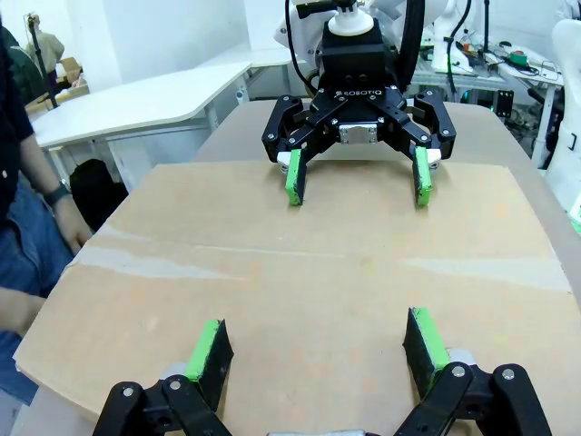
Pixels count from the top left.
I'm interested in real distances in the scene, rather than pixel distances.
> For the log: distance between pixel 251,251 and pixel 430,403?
14.7 centimeters
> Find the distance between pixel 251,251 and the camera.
20.5 centimeters
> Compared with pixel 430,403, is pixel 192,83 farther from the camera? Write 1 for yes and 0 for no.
1
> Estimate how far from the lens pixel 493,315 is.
14.8 centimeters
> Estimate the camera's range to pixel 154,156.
169.3 centimeters
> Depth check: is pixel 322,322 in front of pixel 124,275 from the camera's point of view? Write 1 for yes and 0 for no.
1
